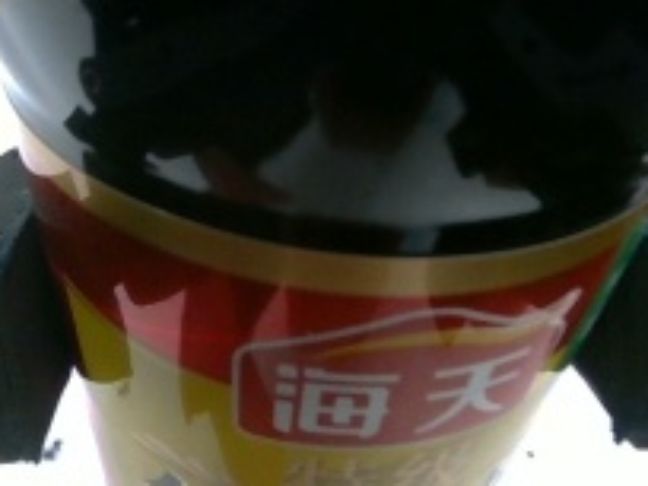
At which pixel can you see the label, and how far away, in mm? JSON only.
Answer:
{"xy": [328, 433], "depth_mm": 70}

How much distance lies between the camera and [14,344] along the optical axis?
0.08m

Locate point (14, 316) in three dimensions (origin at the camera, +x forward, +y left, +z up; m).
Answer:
(0.076, 0.035, -0.008)

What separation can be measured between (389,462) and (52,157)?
46mm

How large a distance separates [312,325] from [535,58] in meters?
0.03

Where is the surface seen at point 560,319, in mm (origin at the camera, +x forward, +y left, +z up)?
(71, -23, -8)

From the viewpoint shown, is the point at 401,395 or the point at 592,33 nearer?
the point at 592,33

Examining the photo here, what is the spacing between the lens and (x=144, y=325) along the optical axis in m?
0.07

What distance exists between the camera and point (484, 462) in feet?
0.27

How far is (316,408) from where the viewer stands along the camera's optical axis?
0.07 metres

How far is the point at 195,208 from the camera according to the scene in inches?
2.19

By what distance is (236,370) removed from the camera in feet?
0.21

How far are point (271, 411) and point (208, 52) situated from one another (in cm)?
3.7

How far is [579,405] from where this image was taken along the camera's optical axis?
202 millimetres

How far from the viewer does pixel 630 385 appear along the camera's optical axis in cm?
8.9

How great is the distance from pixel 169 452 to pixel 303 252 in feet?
0.11

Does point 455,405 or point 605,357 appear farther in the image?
point 605,357

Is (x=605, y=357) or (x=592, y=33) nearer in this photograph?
(x=592, y=33)
